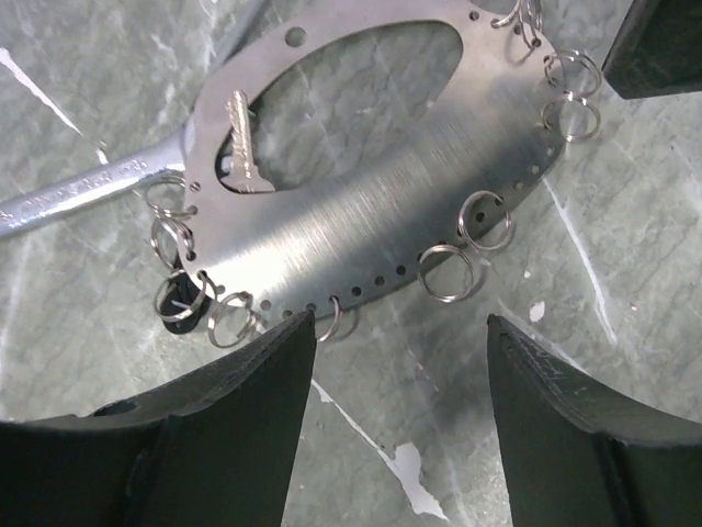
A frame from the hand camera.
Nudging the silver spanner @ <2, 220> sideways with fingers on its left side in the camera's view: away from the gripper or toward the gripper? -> toward the gripper
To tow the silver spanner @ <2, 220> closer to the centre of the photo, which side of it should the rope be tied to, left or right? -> right
